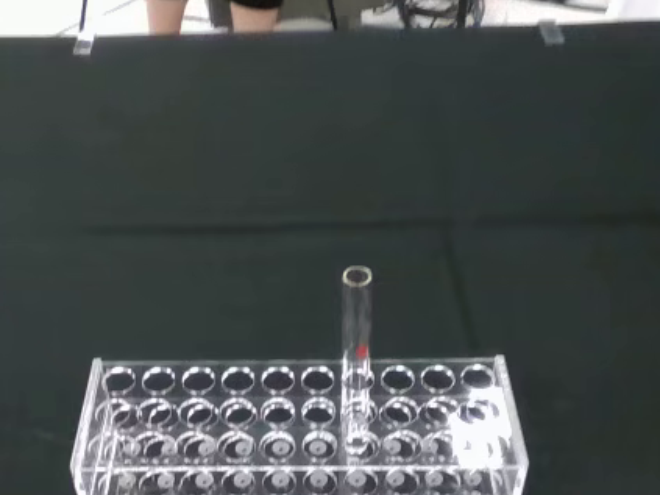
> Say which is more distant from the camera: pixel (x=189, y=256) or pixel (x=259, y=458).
pixel (x=189, y=256)
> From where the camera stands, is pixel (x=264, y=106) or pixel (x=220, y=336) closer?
pixel (x=220, y=336)
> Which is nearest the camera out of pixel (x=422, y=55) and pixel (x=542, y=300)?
pixel (x=542, y=300)
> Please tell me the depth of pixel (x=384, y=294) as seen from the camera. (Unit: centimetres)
72.0
